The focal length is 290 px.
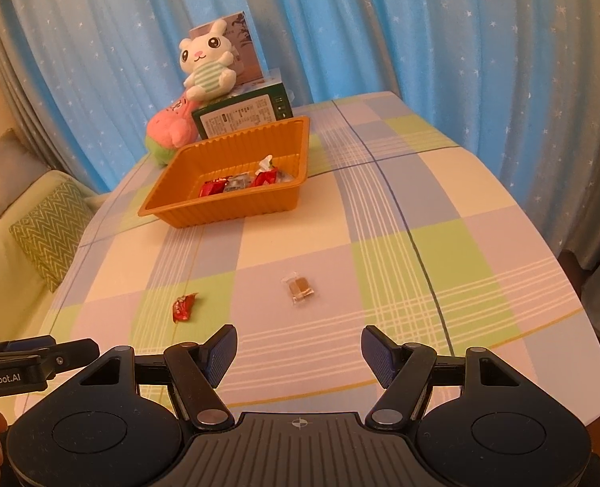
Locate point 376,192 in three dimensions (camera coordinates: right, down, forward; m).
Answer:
(0.110, -0.074, 0.416)

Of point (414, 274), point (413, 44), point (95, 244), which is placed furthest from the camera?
point (413, 44)

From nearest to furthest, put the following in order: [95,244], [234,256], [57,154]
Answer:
1. [234,256]
2. [95,244]
3. [57,154]

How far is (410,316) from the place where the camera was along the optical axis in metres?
0.265

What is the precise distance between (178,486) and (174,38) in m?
1.120

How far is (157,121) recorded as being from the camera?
642 millimetres

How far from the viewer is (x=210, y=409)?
5.8 centimetres

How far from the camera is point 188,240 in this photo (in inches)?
17.43

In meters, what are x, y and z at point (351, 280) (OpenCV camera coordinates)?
(0.055, 0.039, 0.316)

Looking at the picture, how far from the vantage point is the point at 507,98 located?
0.686m

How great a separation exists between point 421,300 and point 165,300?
1.018 feet

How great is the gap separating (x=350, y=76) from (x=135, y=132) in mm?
889

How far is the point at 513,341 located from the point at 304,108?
2.399 feet

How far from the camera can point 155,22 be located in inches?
27.51

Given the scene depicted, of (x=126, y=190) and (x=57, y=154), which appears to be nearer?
(x=126, y=190)

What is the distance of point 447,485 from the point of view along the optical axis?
0.111 ft

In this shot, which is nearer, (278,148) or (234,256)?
(234,256)

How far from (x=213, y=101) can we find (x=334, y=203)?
36.7 cm

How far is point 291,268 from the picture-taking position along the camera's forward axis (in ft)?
1.150

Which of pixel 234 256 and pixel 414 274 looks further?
pixel 234 256

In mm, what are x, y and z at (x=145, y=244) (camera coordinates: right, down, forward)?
(-268, -1, 471)

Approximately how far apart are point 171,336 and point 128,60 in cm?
102.8

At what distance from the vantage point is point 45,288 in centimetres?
102.1
